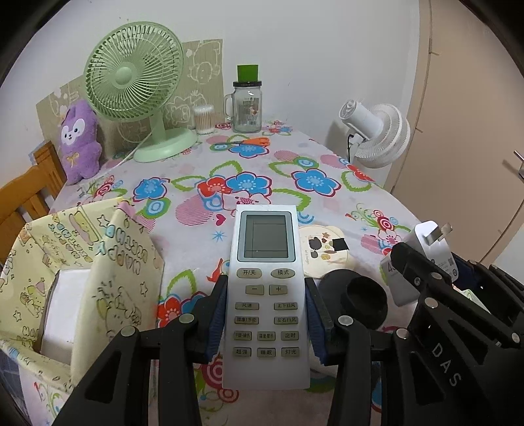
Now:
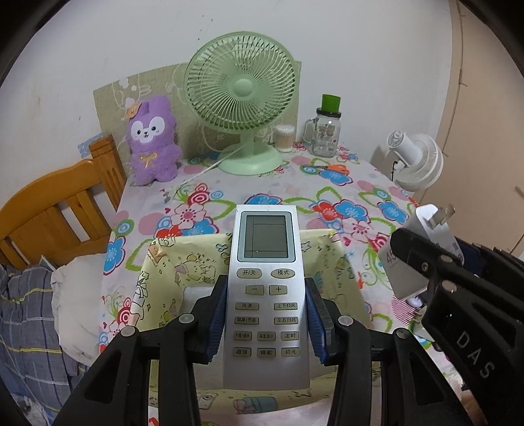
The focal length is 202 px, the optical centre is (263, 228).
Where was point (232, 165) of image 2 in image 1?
[142, 153]
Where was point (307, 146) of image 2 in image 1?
[231, 125]
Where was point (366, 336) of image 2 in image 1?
on the gripper
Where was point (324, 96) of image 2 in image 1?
[239, 67]
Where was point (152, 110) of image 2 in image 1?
[77, 114]
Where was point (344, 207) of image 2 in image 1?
[239, 180]
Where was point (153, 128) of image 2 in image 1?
[75, 130]
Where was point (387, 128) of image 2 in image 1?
[342, 102]
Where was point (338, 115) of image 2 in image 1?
[257, 83]
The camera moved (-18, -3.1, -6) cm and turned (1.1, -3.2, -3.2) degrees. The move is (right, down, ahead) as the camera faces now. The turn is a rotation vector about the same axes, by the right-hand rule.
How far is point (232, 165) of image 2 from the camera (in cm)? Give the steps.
Match in image 1: (142, 153)
Lens distortion: too large to triangulate
Depth ≈ 46.6 cm
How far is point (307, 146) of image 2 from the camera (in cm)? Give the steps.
Match in image 1: (231, 125)
Lens distortion: too large to triangulate
Depth ≈ 59.6 cm
